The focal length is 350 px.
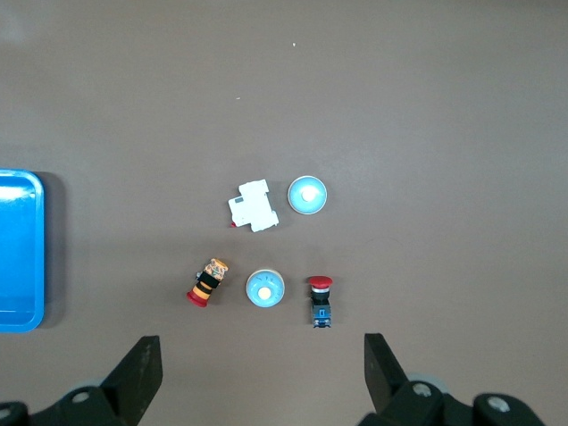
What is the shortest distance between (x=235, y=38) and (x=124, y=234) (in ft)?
1.227

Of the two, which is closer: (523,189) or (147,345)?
(147,345)

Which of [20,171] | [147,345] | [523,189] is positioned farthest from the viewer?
[523,189]

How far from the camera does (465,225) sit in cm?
58.5

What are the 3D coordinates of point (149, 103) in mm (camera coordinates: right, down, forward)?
(-222, -182, 570)

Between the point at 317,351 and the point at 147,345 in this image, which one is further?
the point at 317,351

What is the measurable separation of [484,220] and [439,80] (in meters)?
0.247

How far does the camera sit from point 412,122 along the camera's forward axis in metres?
0.576

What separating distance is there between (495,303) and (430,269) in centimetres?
13.1

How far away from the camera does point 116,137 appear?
57.2 cm

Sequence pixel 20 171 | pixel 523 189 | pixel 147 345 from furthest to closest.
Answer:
1. pixel 523 189
2. pixel 20 171
3. pixel 147 345

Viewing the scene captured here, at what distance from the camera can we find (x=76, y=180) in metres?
0.575

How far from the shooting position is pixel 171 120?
0.572 meters

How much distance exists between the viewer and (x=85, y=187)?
576 mm

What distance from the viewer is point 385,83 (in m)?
0.572

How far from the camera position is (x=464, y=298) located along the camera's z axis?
0.591 meters

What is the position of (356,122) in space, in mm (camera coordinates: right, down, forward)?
(121, -150, 575)

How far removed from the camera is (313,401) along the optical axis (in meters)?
0.598

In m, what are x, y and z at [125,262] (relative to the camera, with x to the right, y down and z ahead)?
(-0.268, 0.083, 0.583)

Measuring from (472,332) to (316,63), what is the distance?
0.532 metres

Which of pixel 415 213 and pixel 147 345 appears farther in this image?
pixel 415 213

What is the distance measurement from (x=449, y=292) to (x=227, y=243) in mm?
390

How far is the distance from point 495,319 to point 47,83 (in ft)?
2.807
